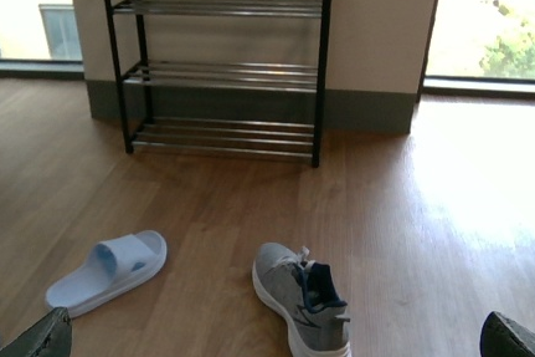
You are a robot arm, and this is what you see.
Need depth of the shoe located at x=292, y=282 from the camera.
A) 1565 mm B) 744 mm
B) 744 mm
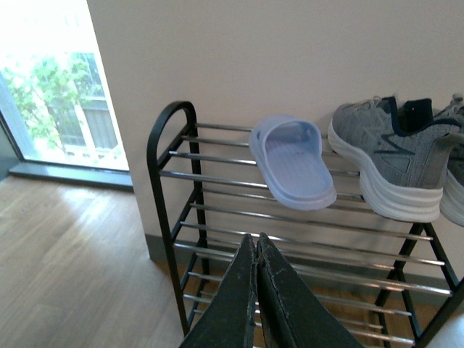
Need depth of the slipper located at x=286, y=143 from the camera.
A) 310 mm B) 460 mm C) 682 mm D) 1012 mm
B) 460 mm
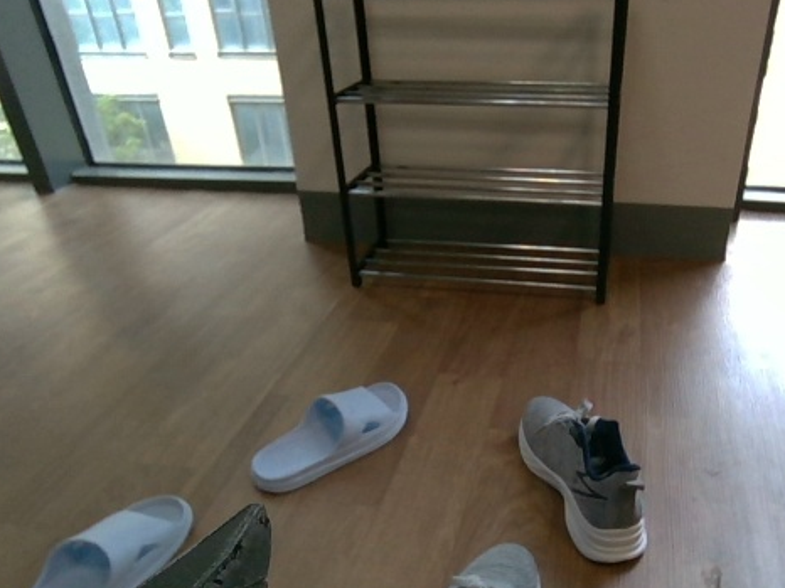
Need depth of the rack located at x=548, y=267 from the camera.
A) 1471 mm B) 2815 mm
A) 1471 mm
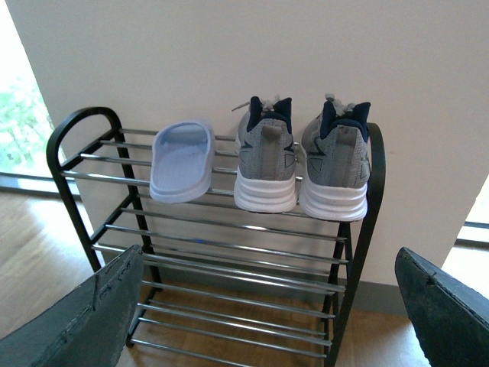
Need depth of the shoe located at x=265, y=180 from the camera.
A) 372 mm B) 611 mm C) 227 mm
A) 372 mm
